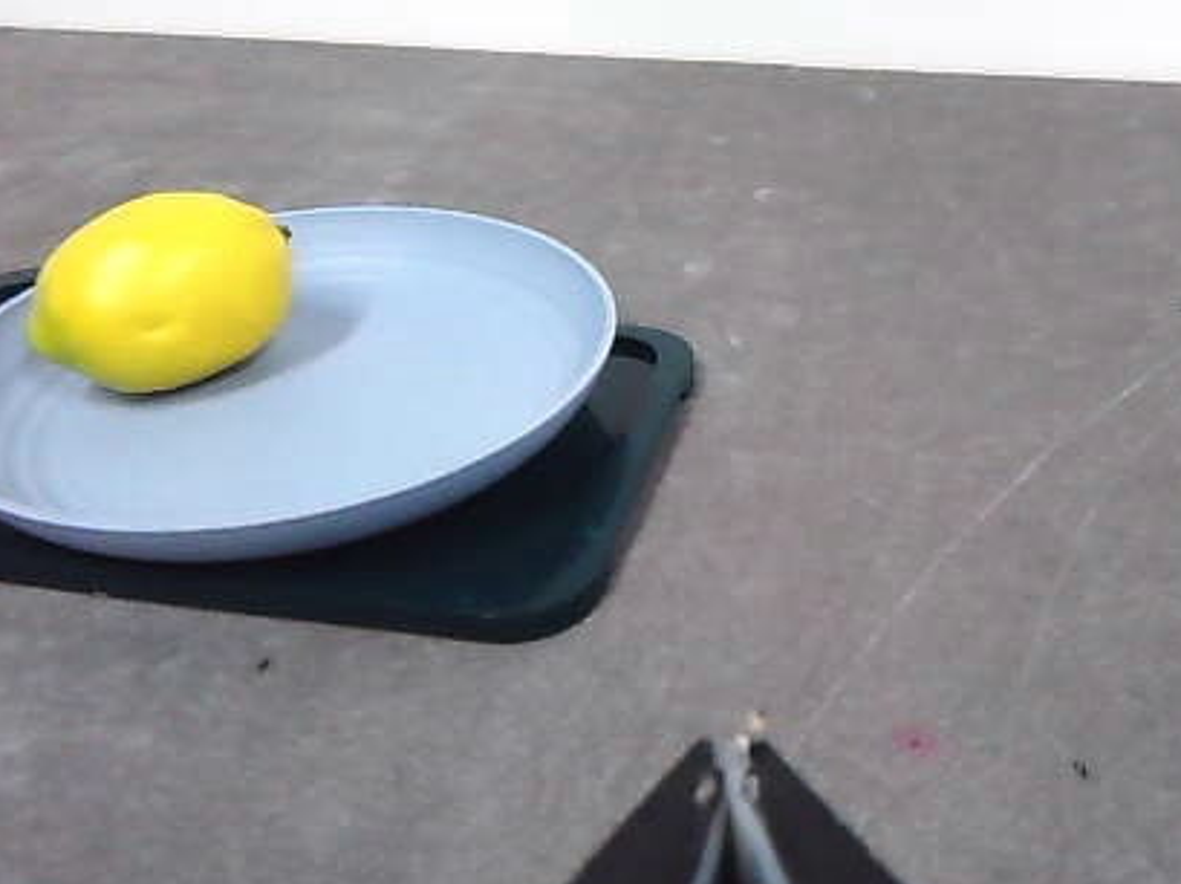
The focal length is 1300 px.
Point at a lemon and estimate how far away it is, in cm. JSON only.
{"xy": [166, 293], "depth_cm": 38.2}
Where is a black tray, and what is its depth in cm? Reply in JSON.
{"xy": [518, 561], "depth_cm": 34.9}
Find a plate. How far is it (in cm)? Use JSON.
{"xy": [440, 345], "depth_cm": 43.4}
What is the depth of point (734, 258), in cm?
52.3
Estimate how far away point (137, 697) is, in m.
0.313
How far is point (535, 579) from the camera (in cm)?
34.1
